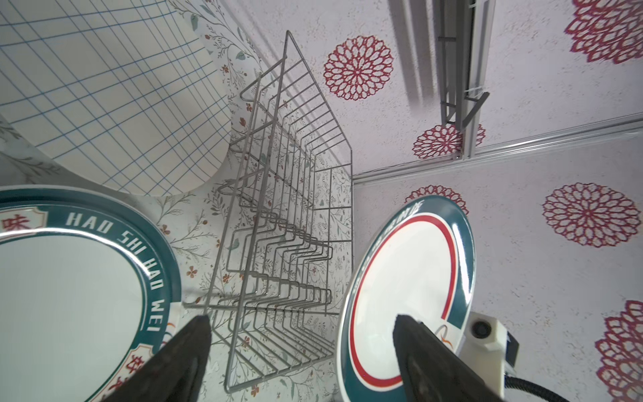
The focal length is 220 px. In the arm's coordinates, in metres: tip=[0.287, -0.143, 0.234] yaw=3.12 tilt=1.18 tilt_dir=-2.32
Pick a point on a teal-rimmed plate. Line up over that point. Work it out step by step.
Teal-rimmed plate: pixel (90, 279)
Where the gripper would land: (94, 299)
Gap right in the image ~ -0.006 m
Gap up in the image ~ 0.017 m
Image right, in the arm's axes = (cos(yaw), sin(yaw)) = (cos(3.12), sin(3.12)) = (-1.000, 0.022)
Image up, in the arm's axes = (-sin(yaw), cos(yaw)) = (-0.022, -1.000)
Move = gap right * image right + gap up * image up = -0.006 * (-1.000, 0.022) + 0.017 * (-0.022, -1.000) = (0.006, -0.017) m
Target = tip + move = (0.287, -0.143) + (0.006, -0.017) = (0.293, -0.160) m
Distance to move = sqrt(0.006**2 + (-0.017)**2) = 0.018 m
Lined up before moving (within 0.02 m)? 0.018 < 0.02, so yes
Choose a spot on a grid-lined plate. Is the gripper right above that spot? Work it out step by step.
Grid-lined plate: pixel (115, 95)
Where the gripper would land: (94, 299)
Gap right in the image ~ -0.020 m (measured parallel to the ground, though from here the point appears right of the landing spot)
Gap up in the image ~ 0.196 m
Image right, in the arm's axes = (cos(yaw), sin(yaw)) = (cos(3.12), sin(3.12)) = (-1.000, 0.022)
Image up, in the arm's axes = (-sin(yaw), cos(yaw)) = (-0.022, -1.000)
Move = gap right * image right + gap up * image up = -0.020 * (-1.000, 0.022) + 0.196 * (-0.022, -1.000) = (0.016, -0.196) m
Target = tip + move = (0.287, -0.143) + (0.016, -0.196) = (0.303, -0.339) m
Distance to move = sqrt(0.016**2 + (-0.196)**2) = 0.197 m
Lined up (within 0.02 m)? 0.197 >= 0.02, so no
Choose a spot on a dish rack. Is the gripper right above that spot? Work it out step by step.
Dish rack: pixel (291, 187)
Where the gripper would land: (94, 299)
Gap right in the image ~ 0.313 m
Gap up in the image ~ 0.195 m
Image right, in the arm's axes = (cos(yaw), sin(yaw)) = (cos(3.12), sin(3.12)) = (-1.000, 0.022)
Image up, in the arm's axes = (-sin(yaw), cos(yaw)) = (-0.022, -1.000)
Move = gap right * image right + gap up * image up = 0.313 * (-1.000, 0.022) + 0.195 * (-0.022, -1.000) = (-0.317, -0.188) m
Target = tip + move = (0.287, -0.143) + (-0.317, -0.188) = (-0.030, -0.331) m
Distance to move = sqrt((-0.317)**2 + (-0.188)**2) = 0.369 m
Lined up (within 0.02 m)? 0.369 >= 0.02, so no
